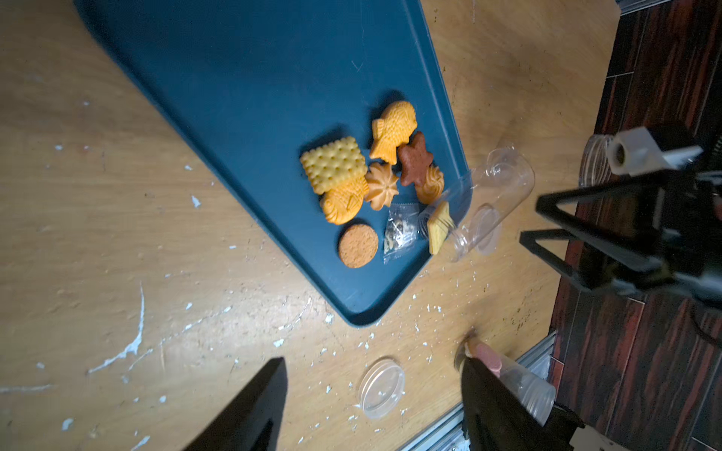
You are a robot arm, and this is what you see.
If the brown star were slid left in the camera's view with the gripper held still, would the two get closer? Yes.
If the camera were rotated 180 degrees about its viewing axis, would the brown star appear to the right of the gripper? No.
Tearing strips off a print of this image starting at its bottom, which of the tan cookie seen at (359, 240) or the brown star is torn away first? The tan cookie.
